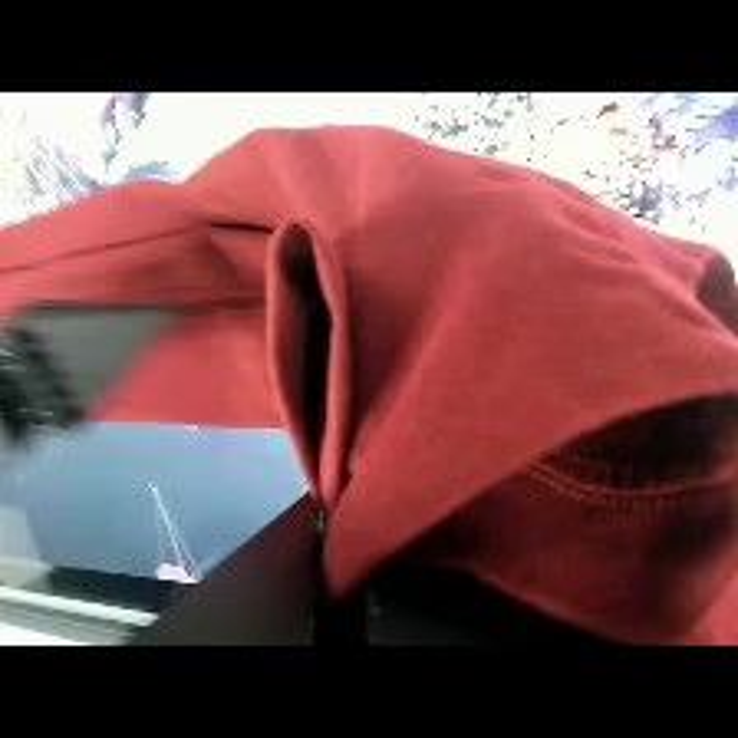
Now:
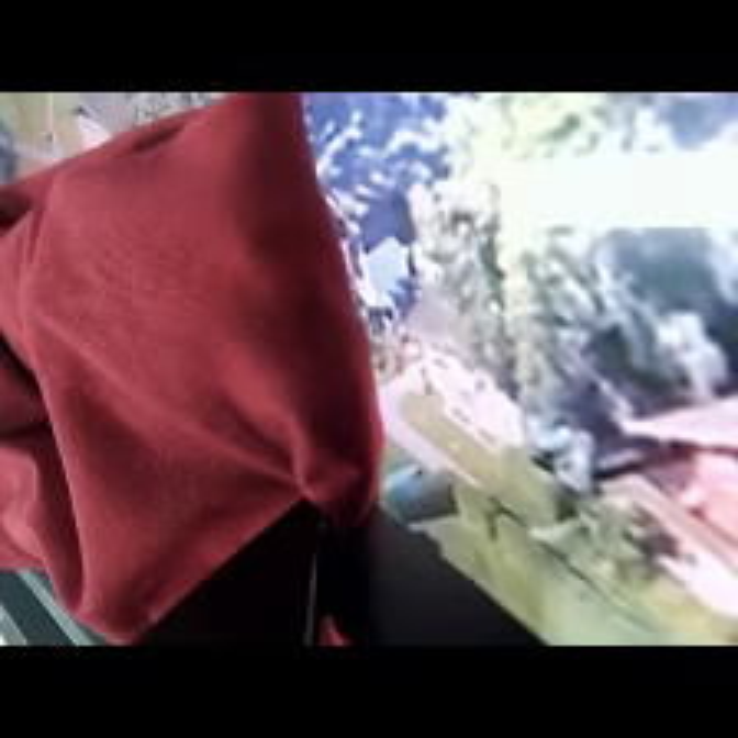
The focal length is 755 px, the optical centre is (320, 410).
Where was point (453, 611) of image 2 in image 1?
on the gripper
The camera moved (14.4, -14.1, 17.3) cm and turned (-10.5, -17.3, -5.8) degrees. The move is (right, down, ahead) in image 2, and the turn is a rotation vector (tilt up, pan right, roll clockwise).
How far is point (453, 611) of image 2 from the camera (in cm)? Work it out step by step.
Match in image 1: it moves with the camera, so can't triangulate
Depth: about 13.3 cm
